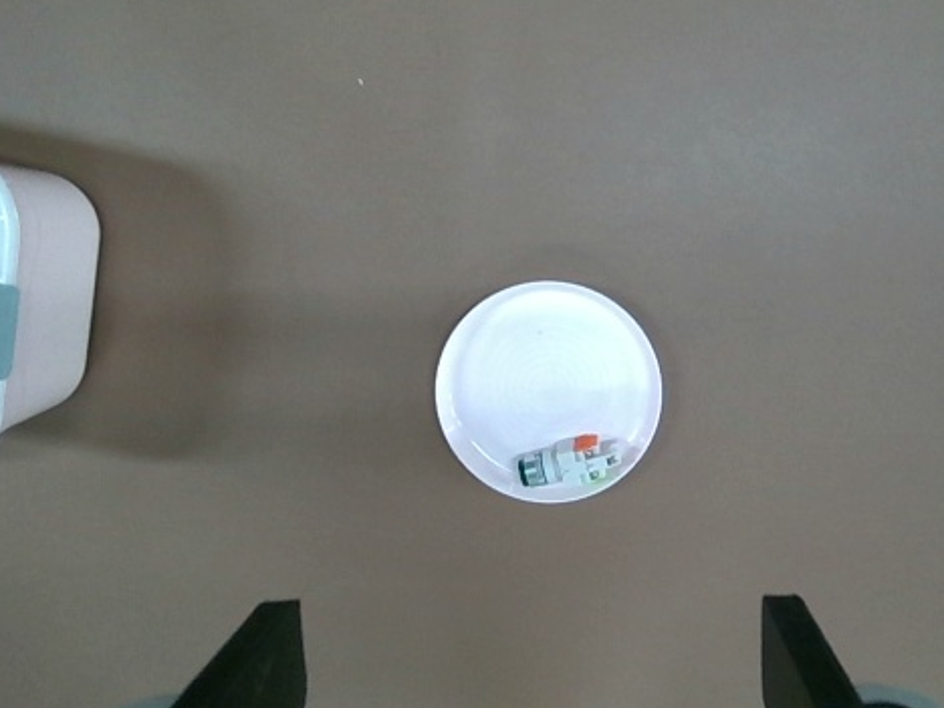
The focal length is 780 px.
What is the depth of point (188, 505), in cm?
67.4
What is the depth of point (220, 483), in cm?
67.0
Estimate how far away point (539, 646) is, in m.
0.685
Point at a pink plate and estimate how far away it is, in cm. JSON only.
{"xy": [549, 372], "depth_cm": 64.7}
